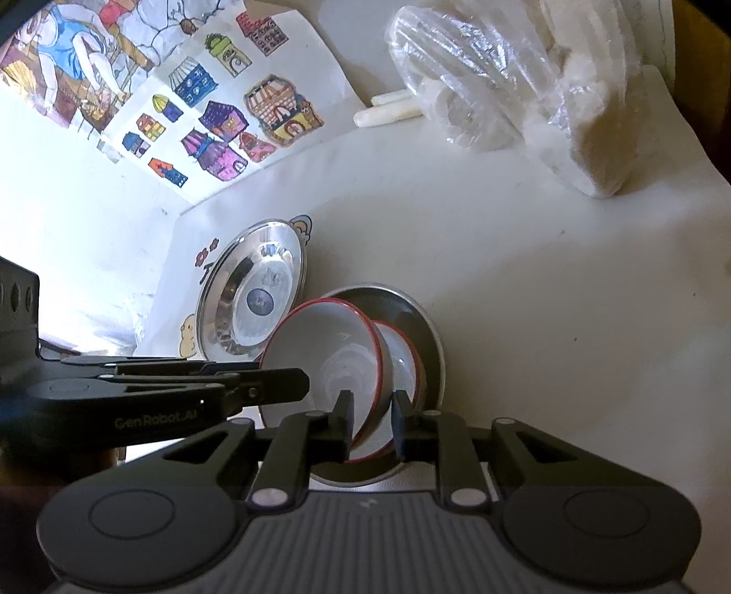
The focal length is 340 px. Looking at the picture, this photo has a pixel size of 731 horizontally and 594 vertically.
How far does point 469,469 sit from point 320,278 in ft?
0.894

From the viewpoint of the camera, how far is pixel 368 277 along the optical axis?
29.0 centimetres

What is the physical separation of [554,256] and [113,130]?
1.976ft

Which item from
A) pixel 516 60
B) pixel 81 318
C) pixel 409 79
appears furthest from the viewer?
pixel 81 318

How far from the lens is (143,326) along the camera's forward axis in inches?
44.15

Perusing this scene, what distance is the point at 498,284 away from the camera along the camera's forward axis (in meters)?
0.228

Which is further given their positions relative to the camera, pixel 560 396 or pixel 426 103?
pixel 426 103

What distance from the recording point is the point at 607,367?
17.0 cm

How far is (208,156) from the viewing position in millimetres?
440

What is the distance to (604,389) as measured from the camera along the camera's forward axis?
16.7 centimetres

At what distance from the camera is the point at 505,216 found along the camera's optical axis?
241 mm

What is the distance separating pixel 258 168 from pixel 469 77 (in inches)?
14.25

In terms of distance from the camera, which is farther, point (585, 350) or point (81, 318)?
point (81, 318)

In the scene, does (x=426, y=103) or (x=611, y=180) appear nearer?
(x=611, y=180)

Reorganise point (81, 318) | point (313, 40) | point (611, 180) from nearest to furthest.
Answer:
point (611, 180) < point (313, 40) < point (81, 318)

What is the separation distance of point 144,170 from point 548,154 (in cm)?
59.5

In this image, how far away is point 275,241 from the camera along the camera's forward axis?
336 mm

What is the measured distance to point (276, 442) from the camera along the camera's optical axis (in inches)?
3.02

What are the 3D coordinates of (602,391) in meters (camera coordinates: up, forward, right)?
(-0.048, 0.167, 0.143)

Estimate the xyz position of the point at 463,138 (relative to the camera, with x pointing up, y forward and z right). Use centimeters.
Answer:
(15.7, 26.5, 8.4)

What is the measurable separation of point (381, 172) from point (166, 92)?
31.2 centimetres

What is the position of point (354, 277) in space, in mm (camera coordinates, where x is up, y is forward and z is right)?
(33, 298, -13)

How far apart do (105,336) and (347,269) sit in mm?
2339
